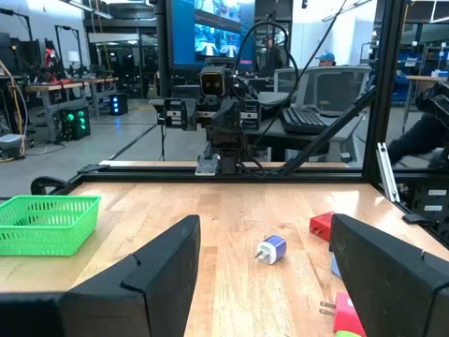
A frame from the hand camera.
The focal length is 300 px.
Q: how much to nudge the hand left or right for the green basket at (35, 233)
I need it in centimetres.
A: left: 29.9 centimetres
Q: Seen from my wrist camera, is the green basket at (35, 233) above or below my line, and how far in centimetres?
A: down: 17.4 centimetres
Q: how far sideways is the red block at (320, 225) from the tool tip
I need it in centimetres.
A: right: 13.3 centimetres
Q: What forward distance along the approach axis separates the fingertips from the green basket at (35, 233) in centimetres?
A: 27.6 centimetres
Q: I need the approach-axis distance from the fingertips to the red block at (320, 225). I need it in centimetres.
A: 36.3 centimetres
